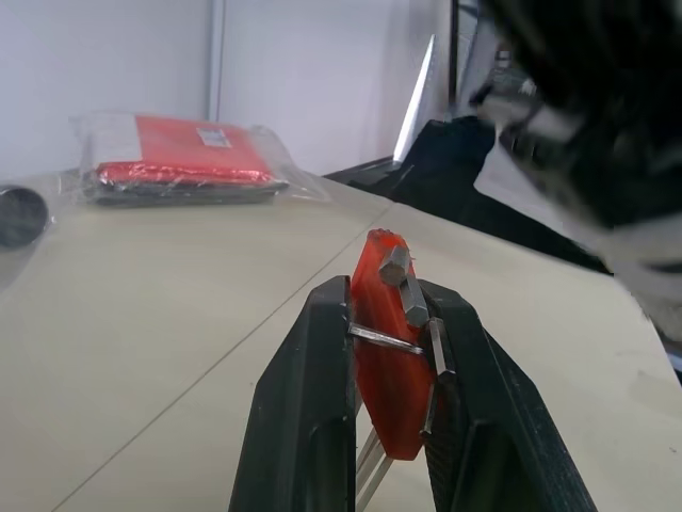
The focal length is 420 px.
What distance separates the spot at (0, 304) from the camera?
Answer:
approximately 0.320 meters
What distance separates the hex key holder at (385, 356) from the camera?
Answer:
approximately 0.076 meters
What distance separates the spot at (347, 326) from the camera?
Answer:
approximately 0.072 meters
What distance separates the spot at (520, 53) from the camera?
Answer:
approximately 0.106 meters
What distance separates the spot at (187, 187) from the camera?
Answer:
approximately 0.518 meters
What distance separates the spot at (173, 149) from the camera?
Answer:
approximately 0.535 meters
